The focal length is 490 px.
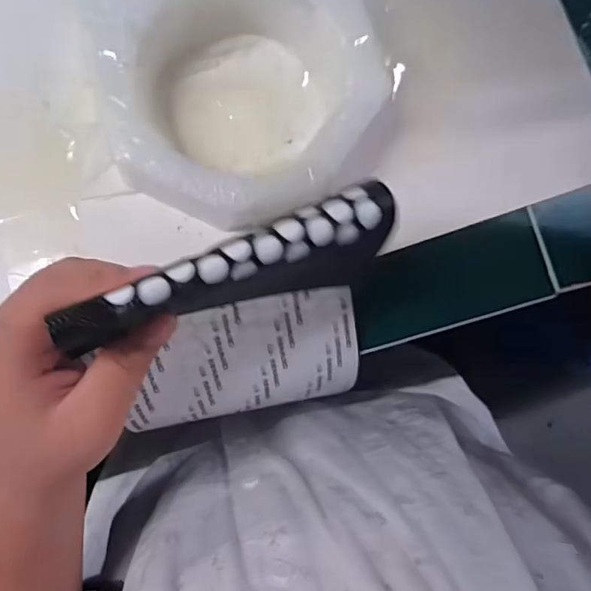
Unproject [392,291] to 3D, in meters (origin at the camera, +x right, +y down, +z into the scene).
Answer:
(0.070, -0.002, 0.384)

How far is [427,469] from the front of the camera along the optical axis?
0.255m

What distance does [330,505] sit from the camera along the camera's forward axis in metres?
0.242

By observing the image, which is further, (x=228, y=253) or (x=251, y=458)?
(x=251, y=458)

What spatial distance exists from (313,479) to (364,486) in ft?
0.107

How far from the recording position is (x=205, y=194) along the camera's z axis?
9.37 inches

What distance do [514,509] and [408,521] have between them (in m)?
0.052

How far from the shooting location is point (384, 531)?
219 millimetres

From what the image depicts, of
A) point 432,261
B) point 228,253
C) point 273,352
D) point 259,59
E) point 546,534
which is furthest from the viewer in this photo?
point 432,261

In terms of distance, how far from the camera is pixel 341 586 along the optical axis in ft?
0.679

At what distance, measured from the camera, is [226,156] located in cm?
28.1

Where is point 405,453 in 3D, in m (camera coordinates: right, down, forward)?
(0.059, 0.088, 0.277)

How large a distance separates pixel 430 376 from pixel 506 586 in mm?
317

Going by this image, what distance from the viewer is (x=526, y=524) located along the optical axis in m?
0.224

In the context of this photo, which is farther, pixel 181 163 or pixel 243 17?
pixel 243 17

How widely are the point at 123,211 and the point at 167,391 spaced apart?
10.7cm

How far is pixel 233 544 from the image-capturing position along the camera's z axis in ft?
0.767

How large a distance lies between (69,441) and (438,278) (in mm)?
274

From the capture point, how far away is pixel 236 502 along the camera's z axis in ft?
0.890

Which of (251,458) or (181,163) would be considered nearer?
(181,163)

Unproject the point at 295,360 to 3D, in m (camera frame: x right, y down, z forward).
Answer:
(-0.001, 0.036, 0.265)

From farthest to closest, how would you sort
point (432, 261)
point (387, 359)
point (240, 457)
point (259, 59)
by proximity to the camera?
point (387, 359) → point (432, 261) → point (240, 457) → point (259, 59)

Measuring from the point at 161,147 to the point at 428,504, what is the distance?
209 mm
